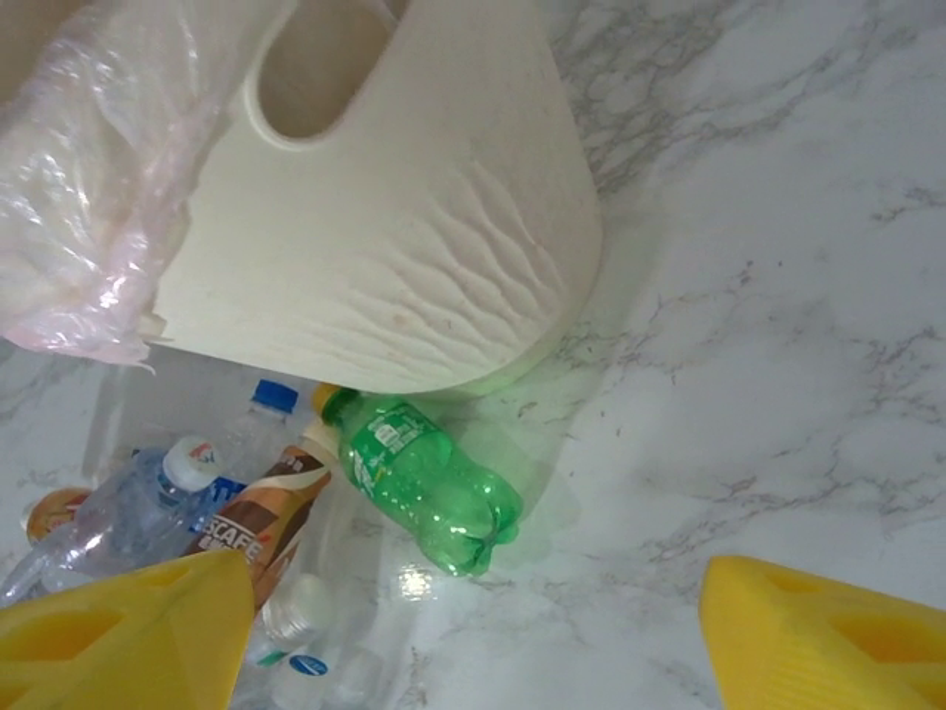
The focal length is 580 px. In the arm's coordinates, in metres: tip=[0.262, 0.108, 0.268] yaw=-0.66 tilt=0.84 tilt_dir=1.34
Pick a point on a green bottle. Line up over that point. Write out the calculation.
Green bottle: pixel (422, 481)
Where the gripper would land: (679, 559)
Gap right in the picture ~ -0.128 m
Gap up in the picture ~ 0.041 m
Picture right, in the arm's axes = (cos(yaw), sin(yaw)) = (cos(-0.66), sin(-0.66)) = (0.790, -0.613)
Picture up, in the arm's axes = (-sin(yaw), cos(yaw)) = (0.613, 0.790)
Move = gap right * picture right + gap up * picture up = -0.128 * (0.790, -0.613) + 0.041 * (0.613, 0.790) = (-0.076, 0.111) m
Target = tip + move = (0.262, 0.108) + (-0.076, 0.111) = (0.186, 0.219) m
Distance to move = sqrt((-0.076)**2 + 0.111**2) = 0.135 m
Lined up already (within 0.02 m)? 0.135 >= 0.02, so no
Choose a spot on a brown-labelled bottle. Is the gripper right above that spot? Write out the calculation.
Brown-labelled bottle: pixel (266, 511)
Where the gripper would land: (679, 559)
Gap right in the picture ~ -0.232 m
Gap up in the picture ~ 0.026 m
Picture right, in the arm's axes = (cos(yaw), sin(yaw)) = (cos(-0.66), sin(-0.66)) = (0.790, -0.613)
Picture up, in the arm's axes = (-sin(yaw), cos(yaw)) = (0.613, 0.790)
Move = gap right * picture right + gap up * picture up = -0.232 * (0.790, -0.613) + 0.026 * (0.613, 0.790) = (-0.167, 0.163) m
Target = tip + move = (0.262, 0.108) + (-0.167, 0.163) = (0.095, 0.271) m
Distance to move = sqrt((-0.167)**2 + 0.163**2) = 0.233 m
Lined up (within 0.02 m)? 0.233 >= 0.02, so no
